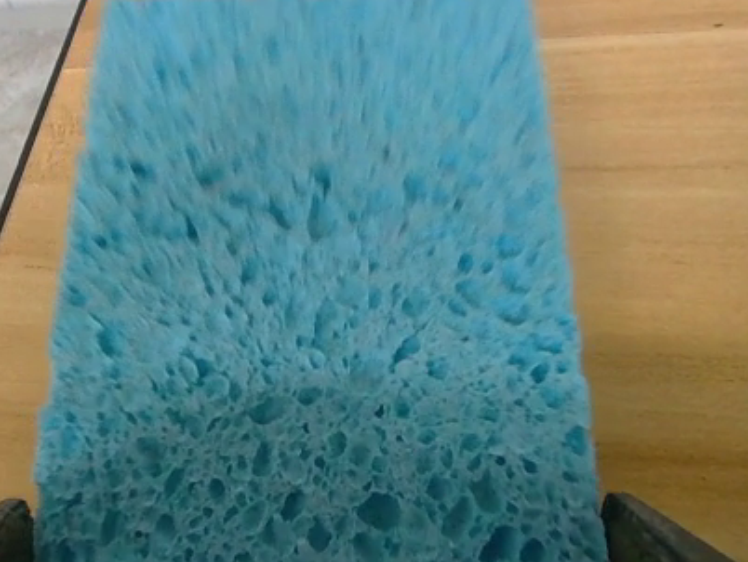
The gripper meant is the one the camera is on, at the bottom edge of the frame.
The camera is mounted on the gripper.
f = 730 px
approach-axis distance from the gripper tips to the light blue sponge at 313,345 ... 16mm
the light blue sponge at 313,345 vertical displacement from end effector boresight, wrist camera ... 20mm up
